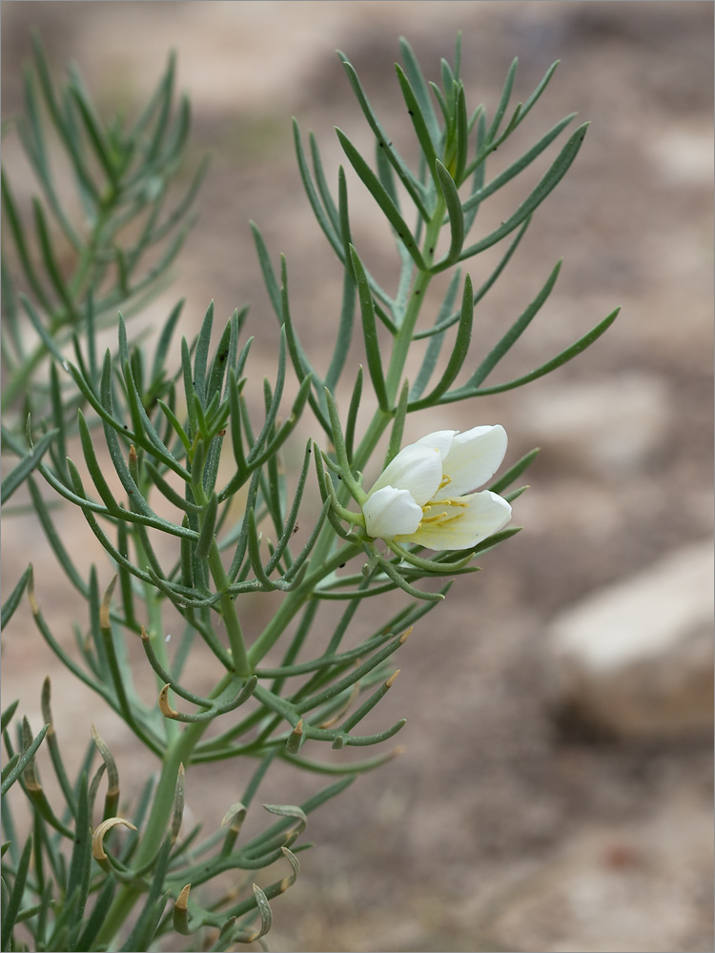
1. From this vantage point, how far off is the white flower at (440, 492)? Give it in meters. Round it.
Roughly 0.17 m.
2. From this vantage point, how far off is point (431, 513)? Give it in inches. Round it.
7 in.
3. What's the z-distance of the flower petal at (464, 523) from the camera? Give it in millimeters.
It's about 172 mm away.
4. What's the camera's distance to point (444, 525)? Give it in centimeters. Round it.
The camera is 17 cm from point (444, 525).
